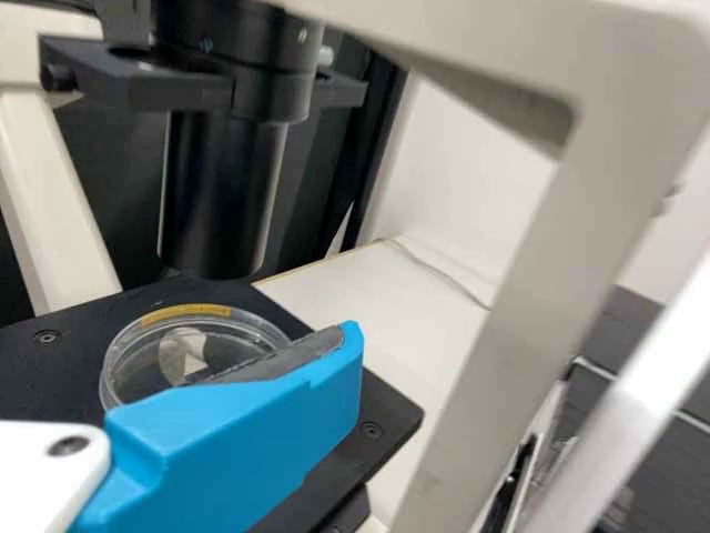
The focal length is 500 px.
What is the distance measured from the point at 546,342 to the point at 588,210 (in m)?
0.040

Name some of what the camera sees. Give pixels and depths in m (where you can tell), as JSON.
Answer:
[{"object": "dark tube", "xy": [216, 199]}, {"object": "pale column", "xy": [533, 311], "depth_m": 0.147}, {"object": "petri dish", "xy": [138, 366]}]

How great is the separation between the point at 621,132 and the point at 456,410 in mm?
98

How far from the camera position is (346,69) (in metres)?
1.008

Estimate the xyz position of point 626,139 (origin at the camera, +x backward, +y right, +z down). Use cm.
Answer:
(-12.5, 6.7, -3.1)

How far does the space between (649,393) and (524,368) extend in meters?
0.078

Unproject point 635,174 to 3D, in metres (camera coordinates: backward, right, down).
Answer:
(-0.125, 0.070, -0.023)

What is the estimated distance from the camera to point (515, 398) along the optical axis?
6.14 inches

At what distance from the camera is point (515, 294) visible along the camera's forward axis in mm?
148

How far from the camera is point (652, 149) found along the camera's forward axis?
0.122m

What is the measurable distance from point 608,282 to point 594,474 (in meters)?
0.112

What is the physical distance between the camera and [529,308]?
147 mm

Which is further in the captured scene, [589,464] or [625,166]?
[589,464]

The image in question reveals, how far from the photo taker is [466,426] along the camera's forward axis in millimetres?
168

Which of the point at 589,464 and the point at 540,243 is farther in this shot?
the point at 589,464

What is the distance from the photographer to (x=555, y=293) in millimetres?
142

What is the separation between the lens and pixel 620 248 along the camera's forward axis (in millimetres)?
130
